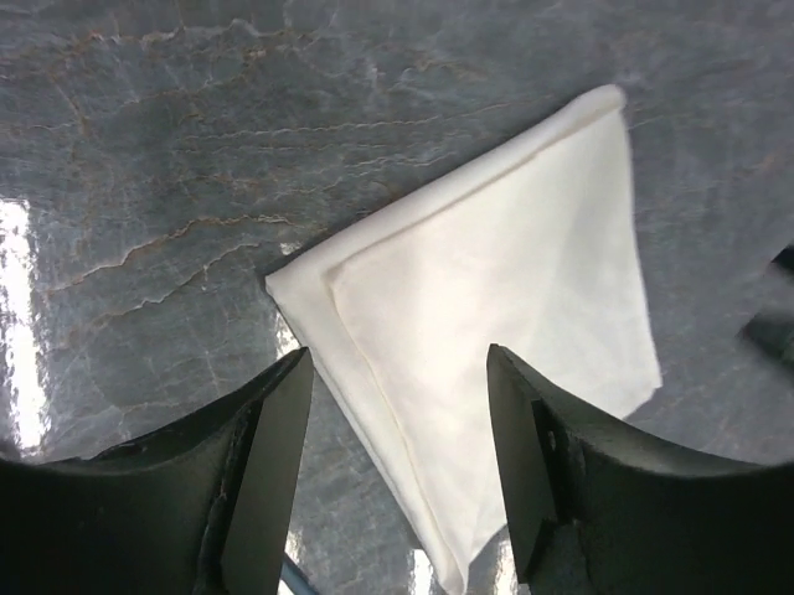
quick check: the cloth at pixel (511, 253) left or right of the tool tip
Right!
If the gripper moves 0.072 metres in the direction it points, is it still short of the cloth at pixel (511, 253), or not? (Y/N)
Y
